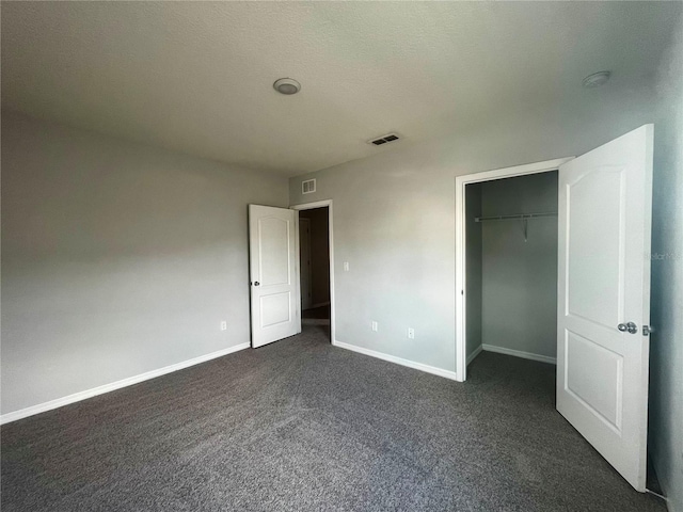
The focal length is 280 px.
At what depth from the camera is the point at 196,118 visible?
2.40 metres

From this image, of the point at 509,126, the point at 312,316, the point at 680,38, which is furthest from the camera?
the point at 312,316

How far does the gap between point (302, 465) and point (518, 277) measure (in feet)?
10.5

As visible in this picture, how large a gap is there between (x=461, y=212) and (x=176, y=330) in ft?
11.1

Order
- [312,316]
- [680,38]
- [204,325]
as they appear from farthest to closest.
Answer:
1. [312,316]
2. [204,325]
3. [680,38]

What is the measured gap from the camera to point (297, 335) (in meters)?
4.38

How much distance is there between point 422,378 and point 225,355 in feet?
8.03

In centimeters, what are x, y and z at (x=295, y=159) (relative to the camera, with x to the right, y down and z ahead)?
(-59, -123, 353)

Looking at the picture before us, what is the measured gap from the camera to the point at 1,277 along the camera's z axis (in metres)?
2.24

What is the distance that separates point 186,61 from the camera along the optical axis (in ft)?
5.48

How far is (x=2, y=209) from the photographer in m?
2.22

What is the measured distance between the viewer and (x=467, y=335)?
10.5 ft

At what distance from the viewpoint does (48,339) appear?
2.43m

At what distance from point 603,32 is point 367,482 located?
2823 mm

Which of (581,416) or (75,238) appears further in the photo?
(75,238)

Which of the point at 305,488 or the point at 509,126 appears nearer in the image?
the point at 305,488

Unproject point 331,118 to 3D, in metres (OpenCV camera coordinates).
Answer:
(-0.09, -1.21, 2.45)

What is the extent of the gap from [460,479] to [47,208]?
379 cm

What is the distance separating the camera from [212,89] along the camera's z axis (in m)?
1.96

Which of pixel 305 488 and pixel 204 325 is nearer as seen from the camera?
pixel 305 488

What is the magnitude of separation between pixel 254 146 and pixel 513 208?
322 cm

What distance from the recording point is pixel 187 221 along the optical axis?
331cm

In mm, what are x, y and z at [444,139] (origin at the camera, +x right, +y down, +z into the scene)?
(1061, -1204, 2850)
